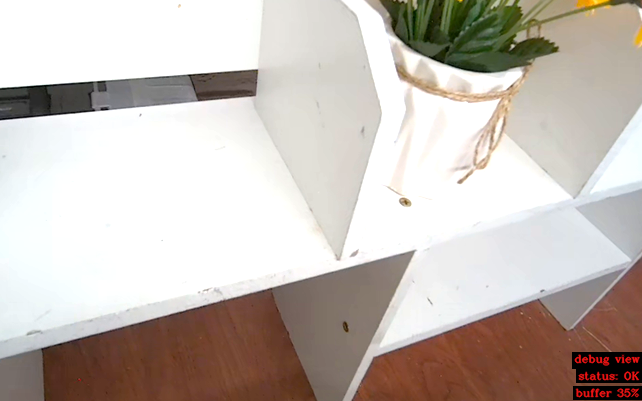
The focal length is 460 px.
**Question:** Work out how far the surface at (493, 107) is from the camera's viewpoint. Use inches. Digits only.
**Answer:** 10.1

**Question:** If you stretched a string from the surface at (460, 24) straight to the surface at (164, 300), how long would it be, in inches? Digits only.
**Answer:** 7.8

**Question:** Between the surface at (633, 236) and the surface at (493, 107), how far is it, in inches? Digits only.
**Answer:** 12.9

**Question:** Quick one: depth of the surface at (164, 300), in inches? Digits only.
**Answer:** 8.2

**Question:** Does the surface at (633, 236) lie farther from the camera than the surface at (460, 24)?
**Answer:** yes

